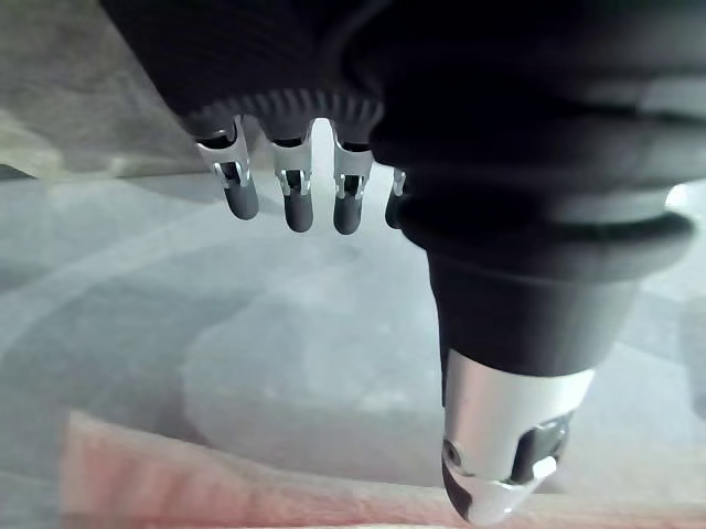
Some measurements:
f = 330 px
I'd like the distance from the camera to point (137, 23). roughly 6.0 cm
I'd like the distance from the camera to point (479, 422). roughly 6.7 cm
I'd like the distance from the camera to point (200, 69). roughly 6.7 cm
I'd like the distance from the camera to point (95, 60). roughly 10.3 cm
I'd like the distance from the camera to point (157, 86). roughly 7.5 cm
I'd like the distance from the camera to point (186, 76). roughly 6.9 cm
